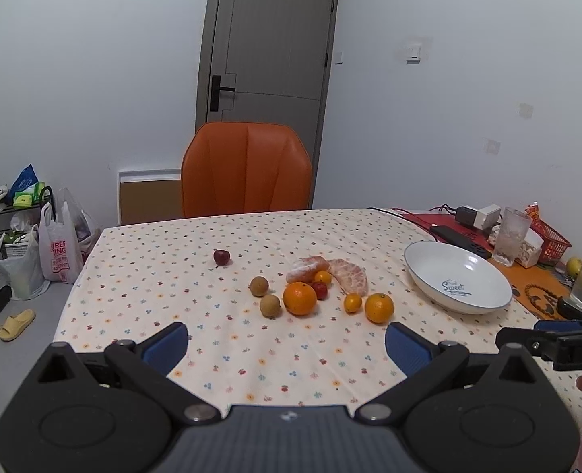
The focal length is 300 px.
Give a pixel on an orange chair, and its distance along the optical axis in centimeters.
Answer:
(246, 169), 112.3 centimeters

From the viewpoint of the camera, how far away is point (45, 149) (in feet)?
4.497

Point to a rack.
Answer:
[11,209]

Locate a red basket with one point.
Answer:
(550,236)

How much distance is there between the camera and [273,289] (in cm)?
41.3

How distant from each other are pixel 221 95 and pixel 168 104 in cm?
33.9

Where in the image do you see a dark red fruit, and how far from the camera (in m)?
[221, 257], 0.449 m

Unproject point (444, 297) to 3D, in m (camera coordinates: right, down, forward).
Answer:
(0.215, 0.082, 0.373)

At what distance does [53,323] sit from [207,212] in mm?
1069

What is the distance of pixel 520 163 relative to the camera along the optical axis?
797 mm

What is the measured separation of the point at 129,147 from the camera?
1.636 metres

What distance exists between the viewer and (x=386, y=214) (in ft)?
2.493

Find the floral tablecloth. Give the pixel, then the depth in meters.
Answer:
(252, 359), 0.293 meters

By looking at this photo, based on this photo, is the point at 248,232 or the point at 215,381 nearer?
the point at 215,381

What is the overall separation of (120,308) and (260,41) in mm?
1894

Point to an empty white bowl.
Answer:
(425, 283)

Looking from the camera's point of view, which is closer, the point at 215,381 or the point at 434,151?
the point at 215,381

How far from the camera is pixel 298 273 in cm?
41.2

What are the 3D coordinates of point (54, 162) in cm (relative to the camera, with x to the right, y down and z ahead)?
(-151.0, -50.5, 143.3)

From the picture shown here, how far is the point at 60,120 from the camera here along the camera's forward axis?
1353 mm

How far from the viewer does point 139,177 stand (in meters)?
1.670

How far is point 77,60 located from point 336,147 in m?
1.813

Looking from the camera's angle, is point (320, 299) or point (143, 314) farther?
point (320, 299)
